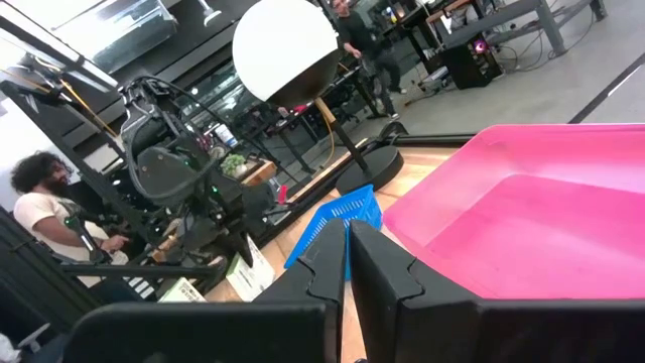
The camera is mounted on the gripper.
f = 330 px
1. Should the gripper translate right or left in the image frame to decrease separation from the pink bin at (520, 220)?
right
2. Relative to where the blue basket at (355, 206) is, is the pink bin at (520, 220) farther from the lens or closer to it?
closer
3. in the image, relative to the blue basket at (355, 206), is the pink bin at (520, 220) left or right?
right
